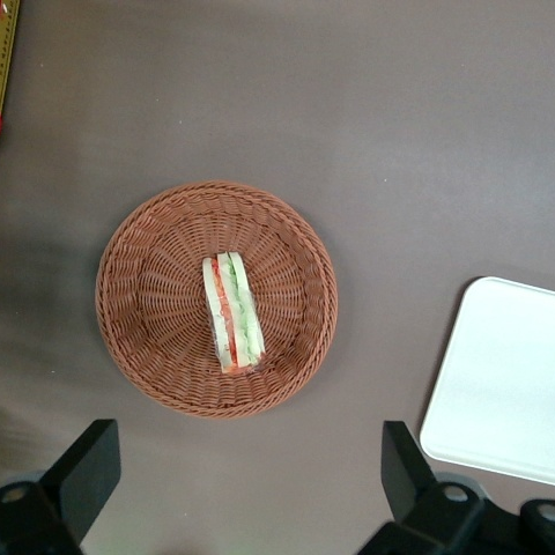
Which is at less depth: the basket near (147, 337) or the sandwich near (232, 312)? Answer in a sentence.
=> In the comparison between the basket near (147, 337) and the sandwich near (232, 312), the closer to the camera is the sandwich.
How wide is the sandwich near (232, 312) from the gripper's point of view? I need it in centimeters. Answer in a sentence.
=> In reality, the sandwich near (232, 312) is 5.1 cm wide.
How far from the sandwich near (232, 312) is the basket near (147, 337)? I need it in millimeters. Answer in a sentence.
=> The distance of the basket near (147, 337) from the sandwich near (232, 312) is about 154 mm.
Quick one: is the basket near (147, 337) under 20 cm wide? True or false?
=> False.
